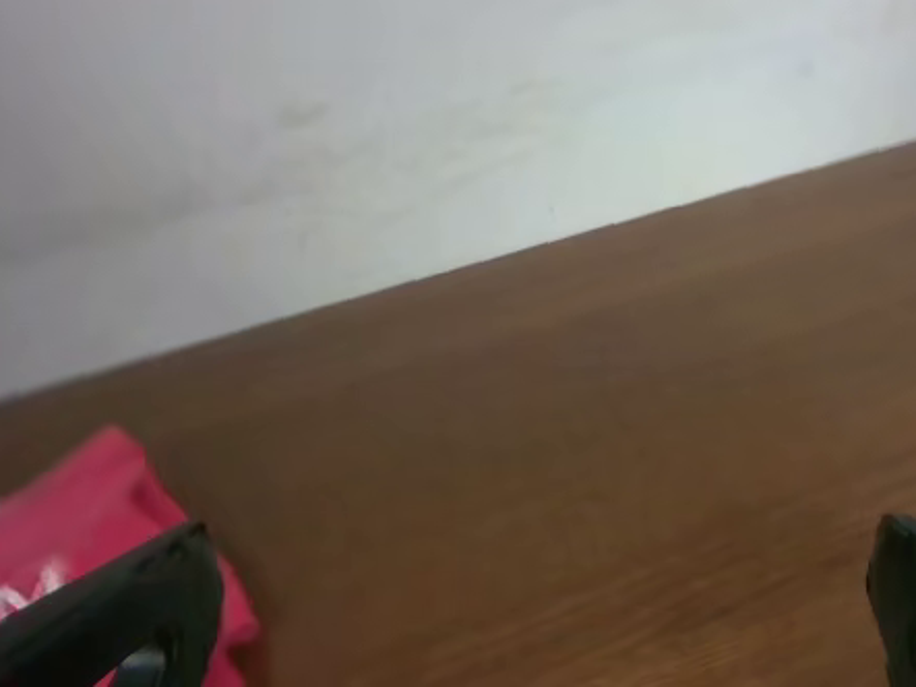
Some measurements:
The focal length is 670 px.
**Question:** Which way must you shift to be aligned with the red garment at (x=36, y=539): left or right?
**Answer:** left

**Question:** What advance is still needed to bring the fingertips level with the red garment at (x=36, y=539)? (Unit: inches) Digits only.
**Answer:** 7.2

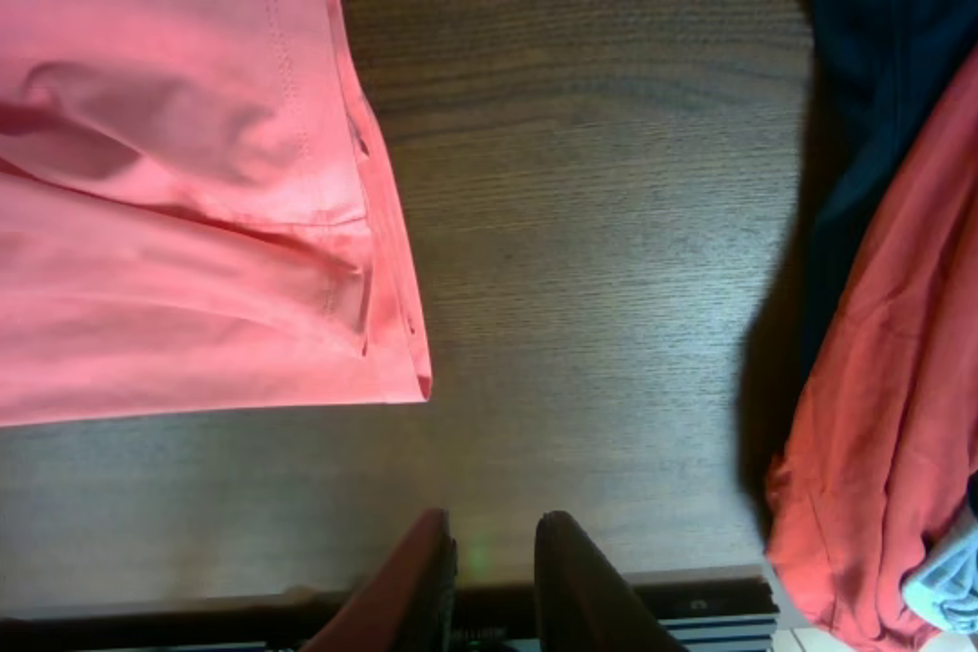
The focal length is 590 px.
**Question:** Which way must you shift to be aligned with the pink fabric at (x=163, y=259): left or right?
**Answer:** left

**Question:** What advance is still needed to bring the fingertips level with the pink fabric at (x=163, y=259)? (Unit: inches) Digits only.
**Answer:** 6.8

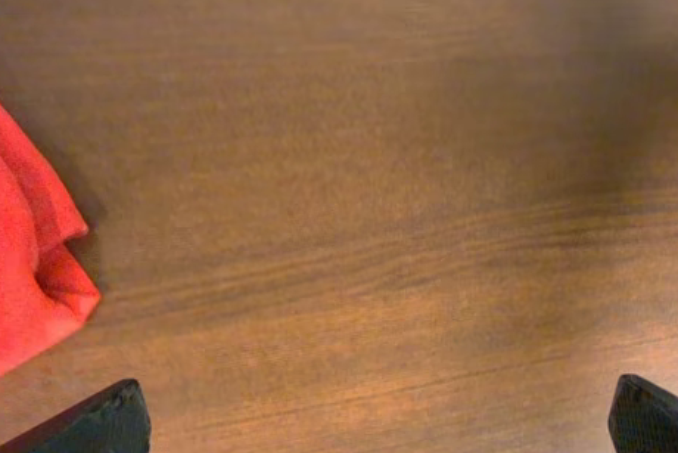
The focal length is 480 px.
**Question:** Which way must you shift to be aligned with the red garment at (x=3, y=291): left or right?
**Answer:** left

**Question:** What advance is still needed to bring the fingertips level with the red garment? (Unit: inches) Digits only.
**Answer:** 5.6

